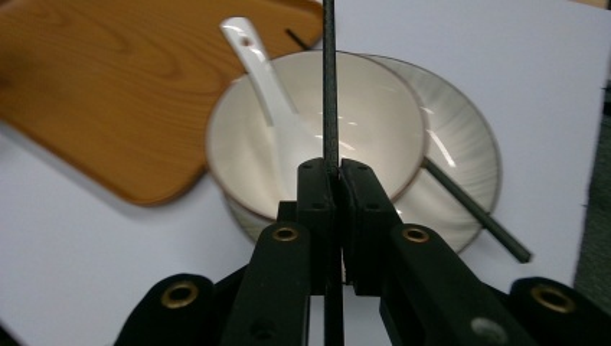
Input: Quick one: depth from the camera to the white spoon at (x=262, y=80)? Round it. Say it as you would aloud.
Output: eighteen centimetres
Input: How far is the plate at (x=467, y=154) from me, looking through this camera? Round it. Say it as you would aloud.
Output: twenty-one centimetres
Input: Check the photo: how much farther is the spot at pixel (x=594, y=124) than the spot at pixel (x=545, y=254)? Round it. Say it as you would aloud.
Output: five centimetres
